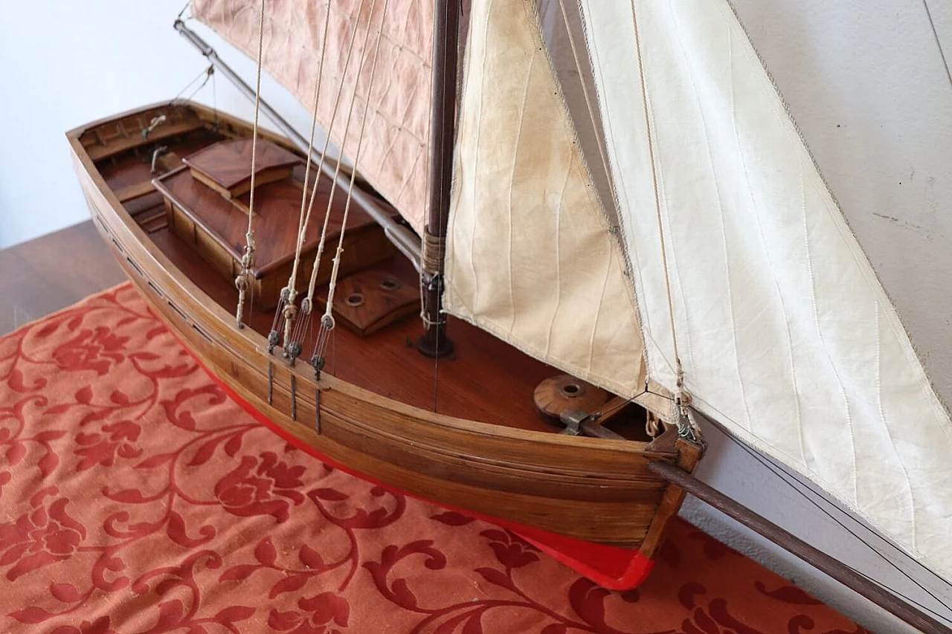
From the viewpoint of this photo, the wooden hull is 0.924 m away.
